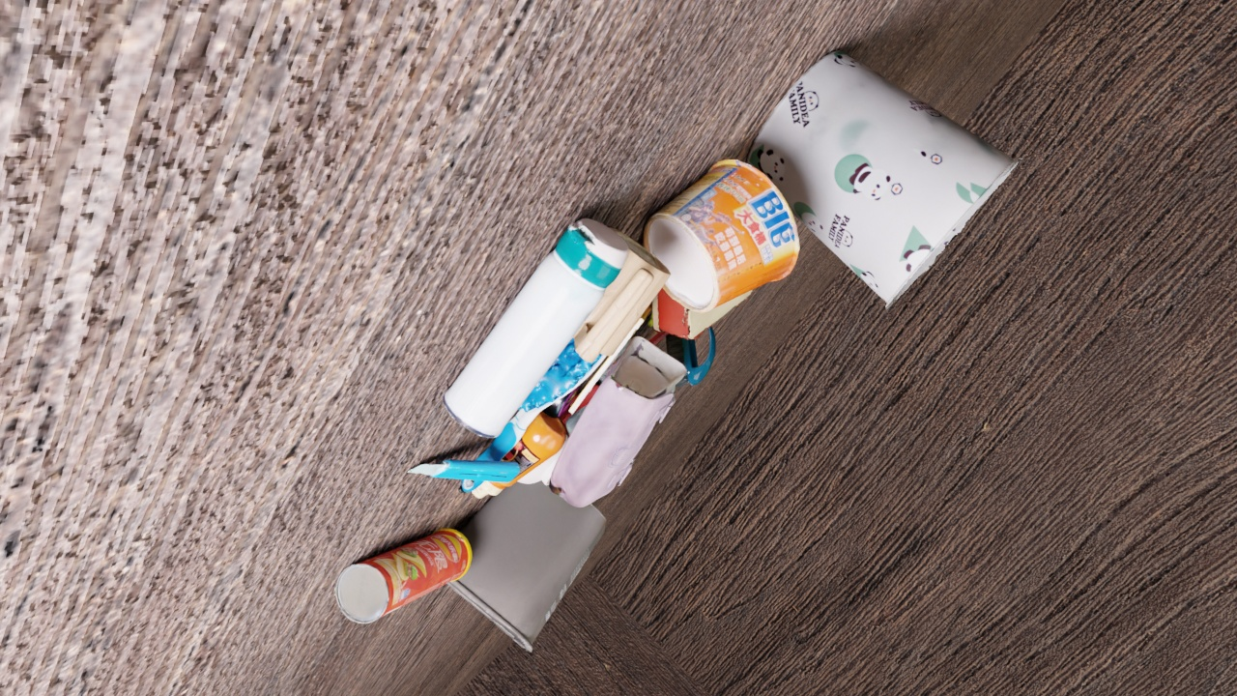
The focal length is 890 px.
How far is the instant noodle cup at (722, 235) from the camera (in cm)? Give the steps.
Edges: (649, 252), (780, 191)
Real span across the view: about 15.9 cm
Span in pixels = sqrt((780 - 649)^2 + (252 - 191)^2) = 145 px
Distance = focal length * real span / span in pixels = 890 * 15.9 / 145 = 97.6 cm
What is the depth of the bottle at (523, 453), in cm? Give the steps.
Edges: (553, 416), (482, 499)
Real span across the view: about 14.0 cm
Span in pixels = sqrt((553 - 482)^2 + (499 - 416)^2) = 109 px
Distance = focal length * real span / span in pixels = 890 * 14.0 / 109 = 114.3 cm
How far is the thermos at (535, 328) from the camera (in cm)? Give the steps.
Edges: (611, 228), (463, 426)
Real span across the view: about 23.1 cm
Span in pixels = sqrt((611 - 463)^2 + (426 - 228)^2) = 247 px
Distance = focal length * real span / span in pixels = 890 * 23.1 / 247 = 83.2 cm
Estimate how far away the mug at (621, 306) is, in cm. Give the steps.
Edges: (641, 245), (591, 362)
Real span across the view: about 12.5 cm
Span in pixels = sqrt((641 - 591)^2 + (362 - 245)^2) = 127 px
Distance = focal length * real span / span in pixels = 890 * 12.5 / 127 = 87.6 cm
